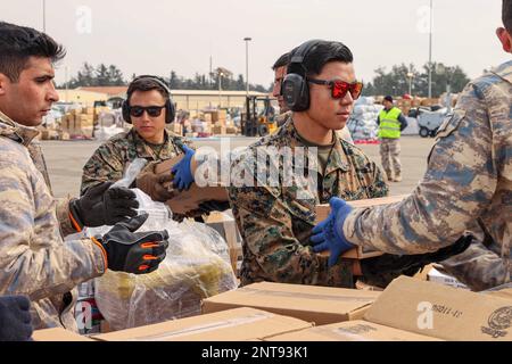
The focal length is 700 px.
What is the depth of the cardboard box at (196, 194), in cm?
351.4
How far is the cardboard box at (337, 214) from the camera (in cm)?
238.5
